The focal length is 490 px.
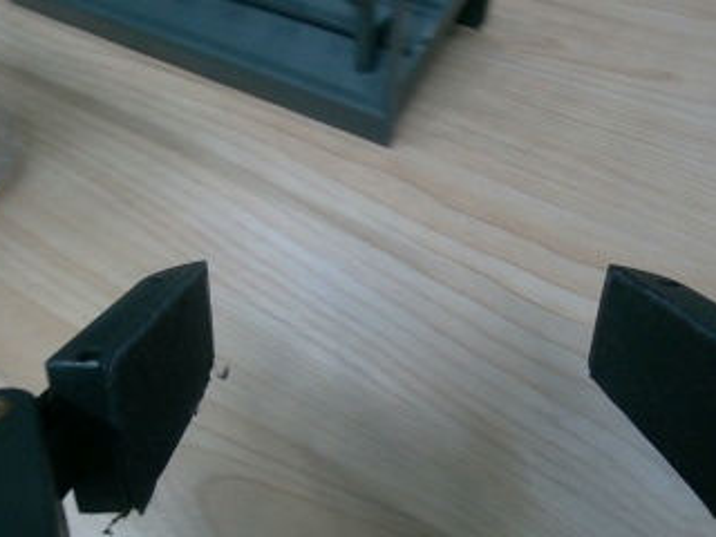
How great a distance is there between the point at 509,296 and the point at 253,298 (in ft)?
0.252

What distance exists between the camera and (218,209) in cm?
16.8

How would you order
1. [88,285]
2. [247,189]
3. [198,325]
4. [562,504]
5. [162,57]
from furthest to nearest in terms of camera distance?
[162,57] → [247,189] → [88,285] → [562,504] → [198,325]

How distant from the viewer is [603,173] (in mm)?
174

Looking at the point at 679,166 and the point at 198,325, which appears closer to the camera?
the point at 198,325

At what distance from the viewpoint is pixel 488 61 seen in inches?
8.41

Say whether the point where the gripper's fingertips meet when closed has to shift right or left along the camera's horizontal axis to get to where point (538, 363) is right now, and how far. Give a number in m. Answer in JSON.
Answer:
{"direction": "right", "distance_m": 0.042}

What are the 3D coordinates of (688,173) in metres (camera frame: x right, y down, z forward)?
(0.118, -0.034, 0.174)

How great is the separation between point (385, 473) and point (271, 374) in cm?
4.0

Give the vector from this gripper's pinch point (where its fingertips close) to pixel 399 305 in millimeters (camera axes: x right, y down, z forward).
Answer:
(5, 5, 33)

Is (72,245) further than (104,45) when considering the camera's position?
No

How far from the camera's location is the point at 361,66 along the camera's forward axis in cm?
18.1

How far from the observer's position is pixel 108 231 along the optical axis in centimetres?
16.4

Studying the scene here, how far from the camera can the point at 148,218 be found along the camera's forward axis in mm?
167

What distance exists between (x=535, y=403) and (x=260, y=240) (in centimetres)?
9.6

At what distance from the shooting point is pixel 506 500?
0.115 m

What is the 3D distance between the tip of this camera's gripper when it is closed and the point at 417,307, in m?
0.034

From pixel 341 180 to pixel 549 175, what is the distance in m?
0.074

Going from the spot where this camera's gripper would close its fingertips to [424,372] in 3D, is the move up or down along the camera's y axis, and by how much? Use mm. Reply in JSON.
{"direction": "down", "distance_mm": 22}

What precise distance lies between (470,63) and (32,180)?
183 millimetres

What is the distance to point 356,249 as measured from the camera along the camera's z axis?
0.516 feet

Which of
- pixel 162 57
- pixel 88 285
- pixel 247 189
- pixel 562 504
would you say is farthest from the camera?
pixel 162 57

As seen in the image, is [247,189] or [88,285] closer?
[88,285]

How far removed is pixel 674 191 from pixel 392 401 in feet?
0.410

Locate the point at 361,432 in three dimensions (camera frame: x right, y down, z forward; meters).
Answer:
(0.001, 0.042, 0.125)

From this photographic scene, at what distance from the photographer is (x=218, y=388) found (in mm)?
132

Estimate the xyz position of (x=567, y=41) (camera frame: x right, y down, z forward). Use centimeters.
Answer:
(9.5, -10.4, 22.2)
